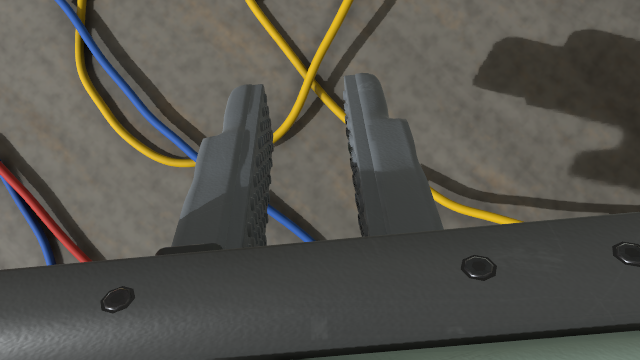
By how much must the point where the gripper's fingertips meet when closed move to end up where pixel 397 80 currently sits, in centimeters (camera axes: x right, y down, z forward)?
(4.1, -2.5, 8.4)

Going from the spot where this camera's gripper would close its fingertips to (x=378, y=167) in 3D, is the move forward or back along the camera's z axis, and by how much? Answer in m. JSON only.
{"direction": "back", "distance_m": 0.048}

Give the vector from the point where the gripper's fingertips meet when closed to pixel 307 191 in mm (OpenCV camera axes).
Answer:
(-2, 28, 84)

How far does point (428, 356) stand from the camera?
61 millimetres

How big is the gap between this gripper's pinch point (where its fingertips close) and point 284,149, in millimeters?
86

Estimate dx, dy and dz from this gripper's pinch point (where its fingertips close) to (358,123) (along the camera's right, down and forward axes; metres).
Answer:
(0.014, 0.008, -0.030)

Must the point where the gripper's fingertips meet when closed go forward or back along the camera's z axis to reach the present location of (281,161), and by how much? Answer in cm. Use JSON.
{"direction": "forward", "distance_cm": 8.5}

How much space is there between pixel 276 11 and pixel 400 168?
162mm

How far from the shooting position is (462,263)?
7.2 centimetres

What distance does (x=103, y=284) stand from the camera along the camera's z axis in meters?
0.08

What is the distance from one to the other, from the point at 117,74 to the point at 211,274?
0.640 feet

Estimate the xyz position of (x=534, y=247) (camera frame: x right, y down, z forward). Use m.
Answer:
(0.030, 0.010, 0.074)

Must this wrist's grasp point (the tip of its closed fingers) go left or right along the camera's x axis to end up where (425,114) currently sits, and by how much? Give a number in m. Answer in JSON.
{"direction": "right", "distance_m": 0.054}

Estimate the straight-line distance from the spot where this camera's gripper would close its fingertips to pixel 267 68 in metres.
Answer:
0.09

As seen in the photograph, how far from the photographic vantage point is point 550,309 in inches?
2.55

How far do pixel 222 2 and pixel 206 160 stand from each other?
0.15 meters

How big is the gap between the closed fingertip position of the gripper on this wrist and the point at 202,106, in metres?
0.10

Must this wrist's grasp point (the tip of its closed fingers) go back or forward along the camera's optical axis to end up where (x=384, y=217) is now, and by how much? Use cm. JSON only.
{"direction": "back", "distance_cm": 6.2}

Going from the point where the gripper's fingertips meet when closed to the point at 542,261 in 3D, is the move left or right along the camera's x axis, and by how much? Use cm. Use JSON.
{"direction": "right", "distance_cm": 3.5}

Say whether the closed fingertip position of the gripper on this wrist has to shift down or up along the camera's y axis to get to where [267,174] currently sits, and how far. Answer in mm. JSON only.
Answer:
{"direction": "down", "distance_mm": 21}
